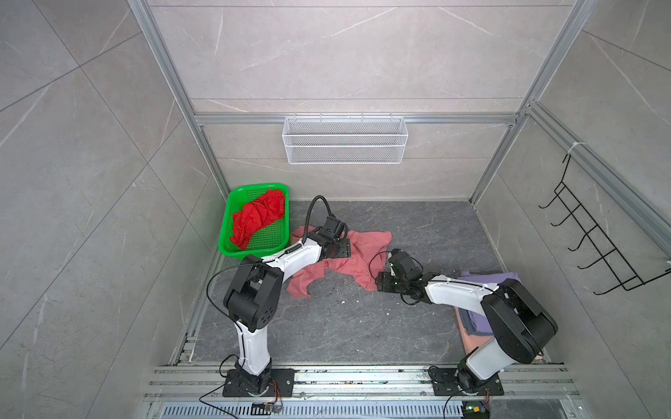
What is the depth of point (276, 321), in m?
0.872
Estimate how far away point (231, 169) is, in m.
1.120
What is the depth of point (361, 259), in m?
0.970
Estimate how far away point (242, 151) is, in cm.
105.9
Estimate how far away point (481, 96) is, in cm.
89.0
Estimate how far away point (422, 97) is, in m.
0.887
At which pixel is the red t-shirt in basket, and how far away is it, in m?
(272, 205), 1.147 m
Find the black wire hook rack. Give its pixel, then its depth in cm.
(608, 254), 64.4 cm
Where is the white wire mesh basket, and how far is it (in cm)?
(305, 143), 89.8 cm
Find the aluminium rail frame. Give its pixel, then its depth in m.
(352, 386), 0.754 m
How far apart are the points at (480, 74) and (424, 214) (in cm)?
57.1
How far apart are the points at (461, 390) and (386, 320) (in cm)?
27.8
